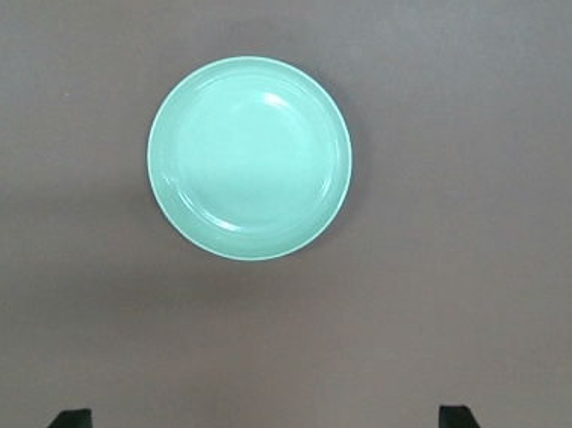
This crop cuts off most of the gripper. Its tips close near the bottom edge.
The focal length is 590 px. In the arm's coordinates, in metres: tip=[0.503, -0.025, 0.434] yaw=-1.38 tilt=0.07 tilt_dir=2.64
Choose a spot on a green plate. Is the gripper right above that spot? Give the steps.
Green plate: pixel (251, 158)
Spot straight below the gripper: (309, 191)
Offset right in the image ≈ -0.057 m
Offset up in the image ≈ 0.034 m
Image right, in the arm's axes = (cos(yaw), sin(yaw)) = (cos(-1.38), sin(-1.38)) = (0.190, -0.982)
Image up, in the arm's axes = (-sin(yaw), cos(yaw)) = (0.982, 0.190)
Move = offset right × image right + offset up × image up = -0.057 × (0.190, -0.982) + 0.034 × (0.982, 0.190) = (0.023, 0.062) m
Goal = tip + move = (0.503, -0.025) + (0.023, 0.062) = (0.526, 0.037) m
Distance to move = √(0.023² + 0.062²) = 0.066 m
Lined up (within 0.02 m)? 0.066 ≥ 0.02, so no
